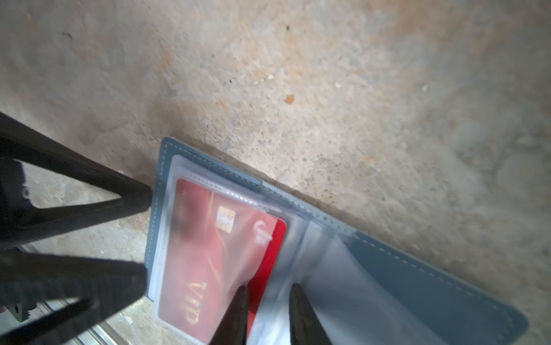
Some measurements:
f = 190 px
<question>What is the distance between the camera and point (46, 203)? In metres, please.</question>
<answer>0.162</answer>
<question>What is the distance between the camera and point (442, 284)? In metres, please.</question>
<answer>0.073</answer>
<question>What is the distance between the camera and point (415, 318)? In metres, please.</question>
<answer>0.077</answer>
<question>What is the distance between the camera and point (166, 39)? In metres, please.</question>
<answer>0.096</answer>
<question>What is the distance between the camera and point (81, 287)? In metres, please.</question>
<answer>0.059</answer>
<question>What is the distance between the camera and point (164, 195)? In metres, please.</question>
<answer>0.109</answer>
